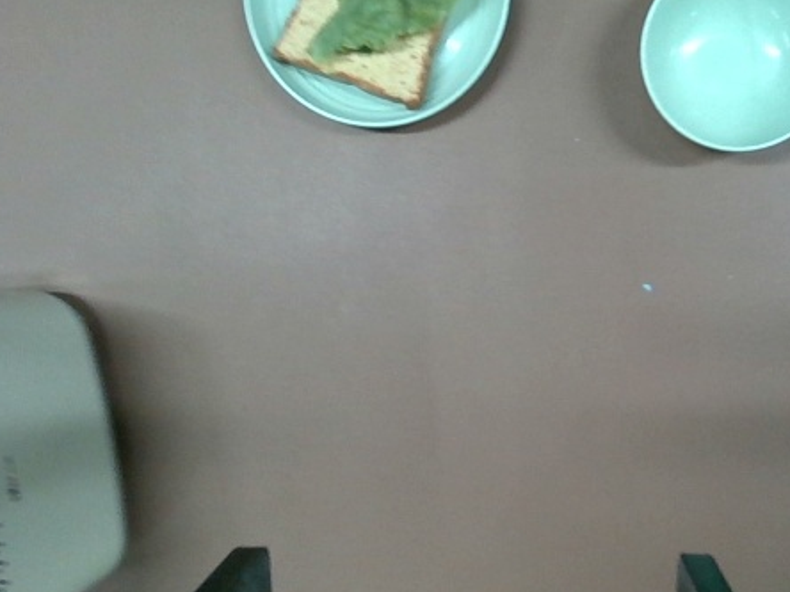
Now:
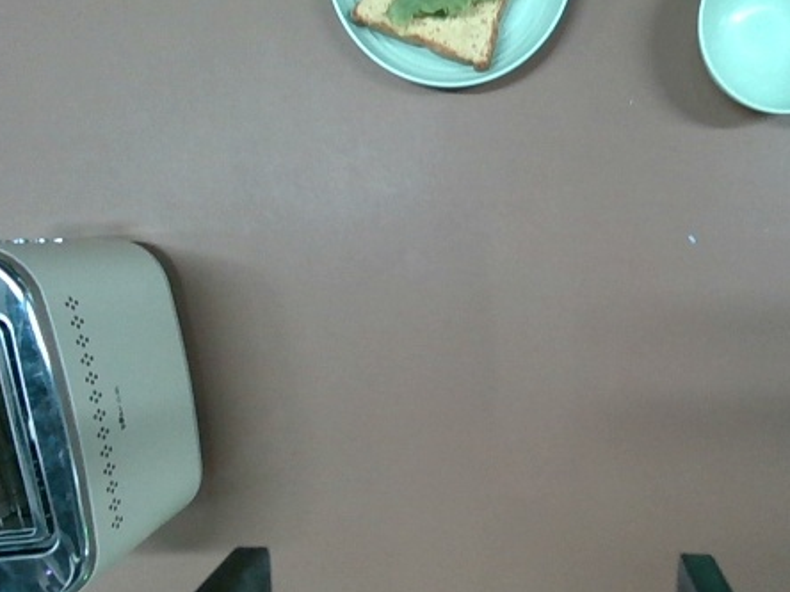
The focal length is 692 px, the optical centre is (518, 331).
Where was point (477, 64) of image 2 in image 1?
[407, 102]
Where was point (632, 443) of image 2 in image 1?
[586, 509]
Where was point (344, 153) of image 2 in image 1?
[272, 198]
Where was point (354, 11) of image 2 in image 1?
[276, 48]
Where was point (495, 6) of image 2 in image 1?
[425, 40]
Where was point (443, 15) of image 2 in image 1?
[368, 50]
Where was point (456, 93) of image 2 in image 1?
[388, 133]
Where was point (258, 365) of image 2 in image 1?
[186, 422]
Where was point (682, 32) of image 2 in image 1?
[630, 65]
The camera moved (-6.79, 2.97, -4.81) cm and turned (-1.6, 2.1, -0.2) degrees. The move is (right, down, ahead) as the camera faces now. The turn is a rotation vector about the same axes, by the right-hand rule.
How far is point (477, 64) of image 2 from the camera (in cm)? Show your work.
Same point in image 1: (407, 102)
Lens distortion: small
Without the rotation = (407, 102) rotated by (1.6, -2.1, 0.2) degrees = (380, 78)
Shift in x = 380 - 477 = -97 px
Pixels from centre = 380 - 518 = -138 px
Depth = (focal length * move right - pixels from centre * move ahead) / shift = (692 * (-6.79) - (-138) * (-4.81)) / (-97) = (-4698.68 - 663.78) / (-97) = -5362.46 / (-97) = 55.3 cm
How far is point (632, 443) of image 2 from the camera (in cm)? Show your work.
Same point in image 1: (586, 509)
Lens distortion: small
Without the rotation = (586, 509) rotated by (1.6, -2.1, 0.2) degrees = (560, 488)
Shift in x = 560 - 632 = -72 px
Pixels from centre = 560 - 518 = 42 px
Depth = (focal length * move right - pixels from centre * move ahead) / shift = (692 * (-6.79) - 42 * (-4.81)) / (-72) = (-4698.68 - (-202.02)) / (-72) = -4496.66 / (-72) = 62.5 cm
